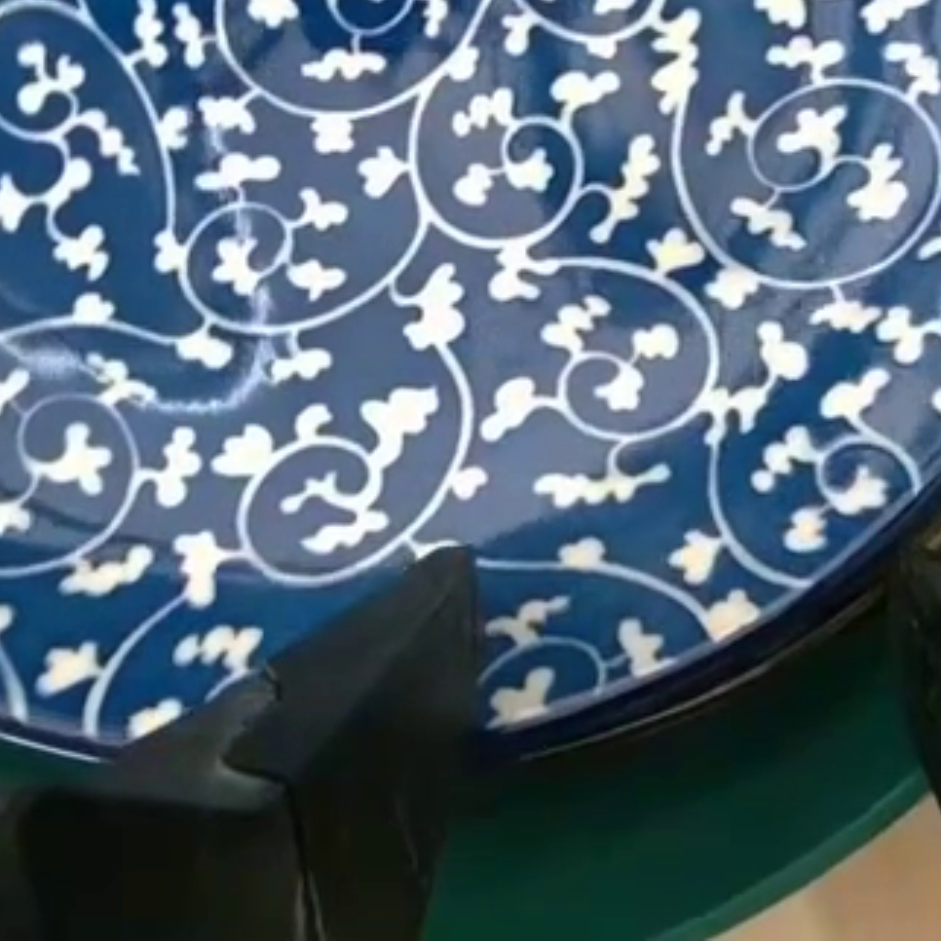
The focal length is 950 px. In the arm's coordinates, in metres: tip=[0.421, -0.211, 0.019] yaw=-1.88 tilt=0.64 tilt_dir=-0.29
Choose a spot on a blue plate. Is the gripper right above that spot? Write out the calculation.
Blue plate: pixel (621, 667)
Where the gripper would land: (686, 588)
Error right in the image ~ -0.008 m
Error up in the image ~ -0.009 m
Image right, in the arm's axes = (cos(yaw), sin(yaw)) = (cos(-1.88), sin(-1.88)) = (-0.304, -0.953)
Image up, in the arm's axes = (-sin(yaw), cos(yaw)) = (0.953, -0.304)
Move = error right * image right + error up * image up = -0.008 * (-0.304, -0.953) + (-0.009) * (0.953, -0.304) = (-0.006, 0.010) m
Target = tip + move = (0.421, -0.211) + (-0.006, 0.010) = (0.415, -0.201) m
Length of the move = sqrt((-0.006)**2 + 0.010**2) = 0.012 m
Lined up (within 0.02 m)? 0.012 < 0.02, so yes
